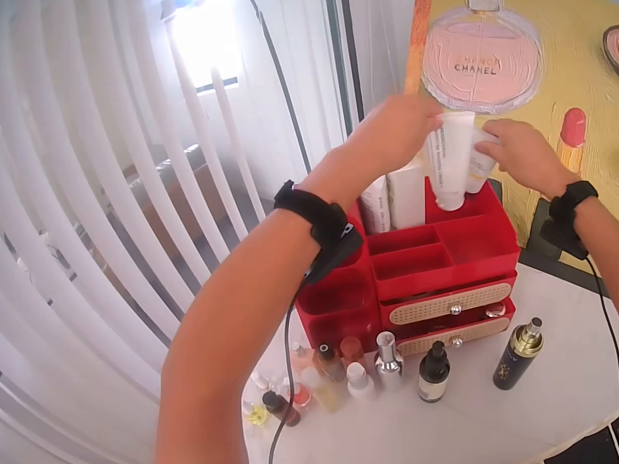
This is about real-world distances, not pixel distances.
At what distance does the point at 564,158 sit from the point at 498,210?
1.513ft

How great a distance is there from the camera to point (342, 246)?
0.976ft

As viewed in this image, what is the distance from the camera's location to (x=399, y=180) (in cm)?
42.7

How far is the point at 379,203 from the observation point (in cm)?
43.9

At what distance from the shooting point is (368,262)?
0.43m

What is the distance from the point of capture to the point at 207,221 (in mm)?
755

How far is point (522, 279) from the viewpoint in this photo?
20.20 inches

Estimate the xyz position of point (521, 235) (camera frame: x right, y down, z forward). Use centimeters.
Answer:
(60.0, -0.7, 74.2)

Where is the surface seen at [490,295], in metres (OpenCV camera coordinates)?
(0.271, 0.093, 0.403)

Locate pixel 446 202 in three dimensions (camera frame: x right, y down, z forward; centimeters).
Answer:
(19.9, -4.8, 42.4)

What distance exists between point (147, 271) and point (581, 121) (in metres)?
1.22

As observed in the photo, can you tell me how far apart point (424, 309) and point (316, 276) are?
0.679ft

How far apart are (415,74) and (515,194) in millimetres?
504

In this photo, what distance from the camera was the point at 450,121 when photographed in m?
0.33

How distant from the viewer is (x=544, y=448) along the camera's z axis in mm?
278

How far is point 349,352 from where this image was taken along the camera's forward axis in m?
0.42
